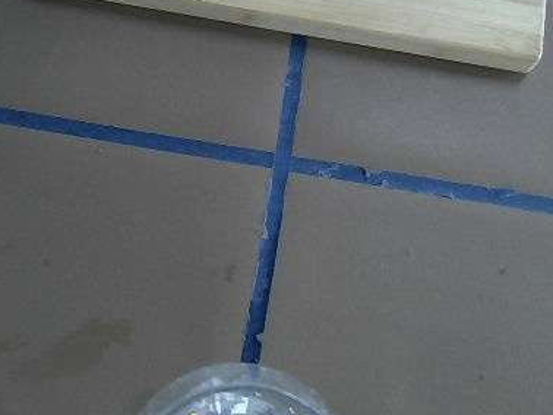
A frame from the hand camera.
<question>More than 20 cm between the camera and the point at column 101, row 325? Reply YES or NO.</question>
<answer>YES</answer>
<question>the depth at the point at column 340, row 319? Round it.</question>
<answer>38 cm</answer>
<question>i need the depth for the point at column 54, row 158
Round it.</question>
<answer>39 cm</answer>
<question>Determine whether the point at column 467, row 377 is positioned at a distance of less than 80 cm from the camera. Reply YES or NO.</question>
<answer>YES</answer>
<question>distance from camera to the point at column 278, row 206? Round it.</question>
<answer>39 cm</answer>
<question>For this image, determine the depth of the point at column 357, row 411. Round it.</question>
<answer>37 cm</answer>
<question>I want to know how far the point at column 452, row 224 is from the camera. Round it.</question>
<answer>40 cm</answer>
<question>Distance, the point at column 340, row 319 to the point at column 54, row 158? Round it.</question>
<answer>19 cm</answer>
